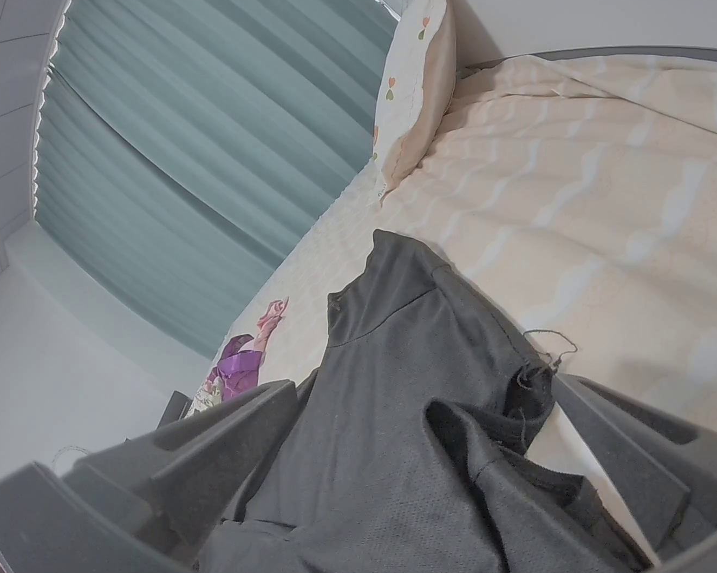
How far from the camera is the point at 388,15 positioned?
38.13 inches

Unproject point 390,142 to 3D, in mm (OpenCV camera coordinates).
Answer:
(53, -263, 469)

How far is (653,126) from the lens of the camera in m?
0.104

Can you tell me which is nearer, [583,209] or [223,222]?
[583,209]

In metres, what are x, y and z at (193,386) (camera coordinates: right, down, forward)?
(-1.650, 1.003, 2.611)

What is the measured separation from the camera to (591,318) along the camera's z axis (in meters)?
0.108

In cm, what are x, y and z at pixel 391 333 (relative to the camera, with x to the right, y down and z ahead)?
(2.8, 4.2, 24.6)

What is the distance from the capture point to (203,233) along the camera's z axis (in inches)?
72.16

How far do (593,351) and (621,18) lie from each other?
0.866ft

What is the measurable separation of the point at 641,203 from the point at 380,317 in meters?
0.232

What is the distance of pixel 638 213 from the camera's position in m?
0.106

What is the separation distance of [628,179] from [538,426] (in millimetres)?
158

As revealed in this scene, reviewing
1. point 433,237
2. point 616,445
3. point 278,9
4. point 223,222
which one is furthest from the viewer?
point 223,222

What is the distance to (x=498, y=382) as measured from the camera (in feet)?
0.425

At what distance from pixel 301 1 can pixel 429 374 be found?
164.5 centimetres

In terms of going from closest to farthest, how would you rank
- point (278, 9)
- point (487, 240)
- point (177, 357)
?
point (487, 240), point (278, 9), point (177, 357)

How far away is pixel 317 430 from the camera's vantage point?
269 millimetres

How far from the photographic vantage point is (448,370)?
0.180 meters

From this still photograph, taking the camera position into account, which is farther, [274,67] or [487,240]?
[274,67]

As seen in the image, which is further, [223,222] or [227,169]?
[223,222]

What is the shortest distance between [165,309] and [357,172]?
7.035 ft

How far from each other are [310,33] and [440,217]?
55.77 inches

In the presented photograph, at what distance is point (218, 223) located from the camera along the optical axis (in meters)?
1.794
